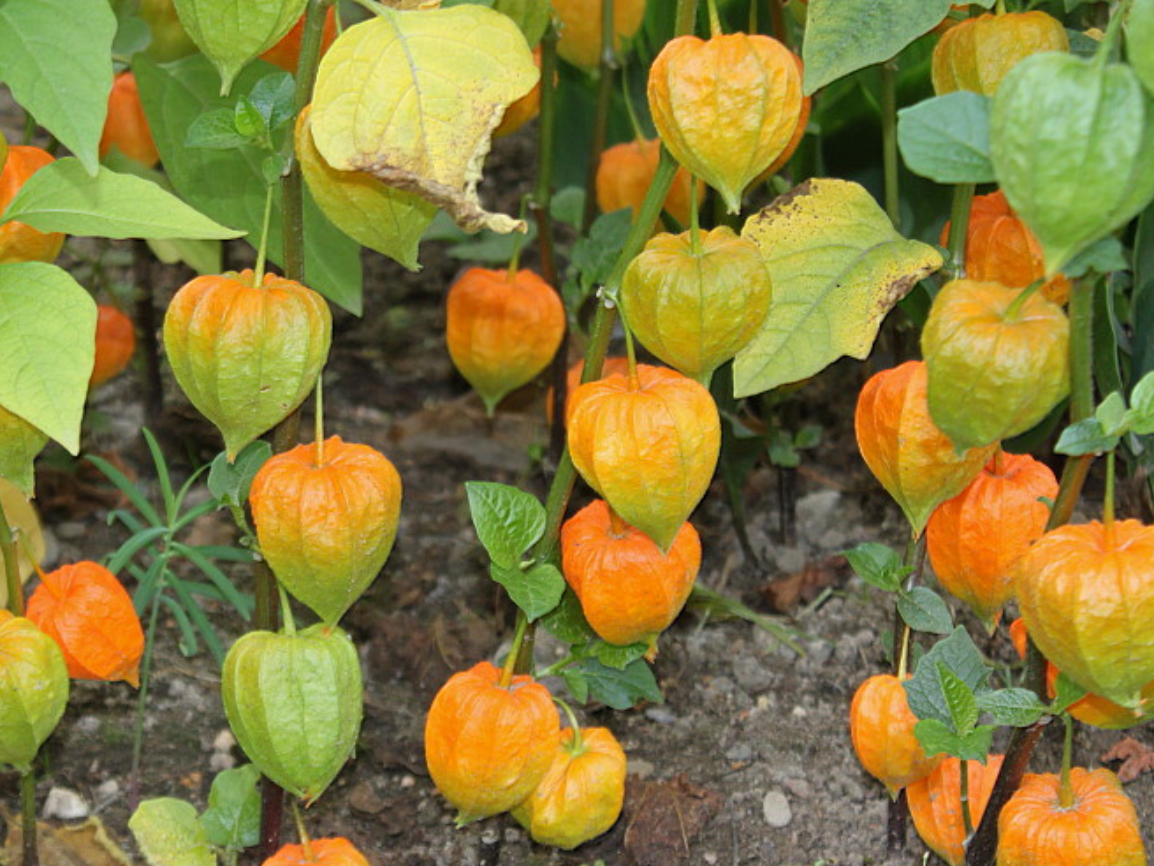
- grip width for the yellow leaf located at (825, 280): 5cm
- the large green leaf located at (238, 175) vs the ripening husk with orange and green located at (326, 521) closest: the ripening husk with orange and green
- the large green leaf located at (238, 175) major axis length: 11cm
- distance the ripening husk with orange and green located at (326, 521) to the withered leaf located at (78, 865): 20cm
